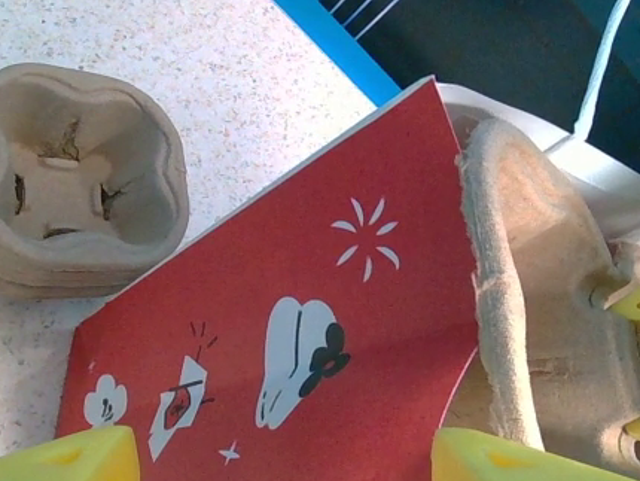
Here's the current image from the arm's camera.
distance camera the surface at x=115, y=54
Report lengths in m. About 0.408 metres.
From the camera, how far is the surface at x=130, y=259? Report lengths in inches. About 10.3 inches.
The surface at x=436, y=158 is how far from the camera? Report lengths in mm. About 125 millimetres.
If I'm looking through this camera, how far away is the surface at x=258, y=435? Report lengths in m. About 0.133 metres.
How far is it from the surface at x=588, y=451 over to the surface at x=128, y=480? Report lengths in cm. About 13.9 centimetres.
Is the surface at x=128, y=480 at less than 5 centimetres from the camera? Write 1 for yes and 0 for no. 0
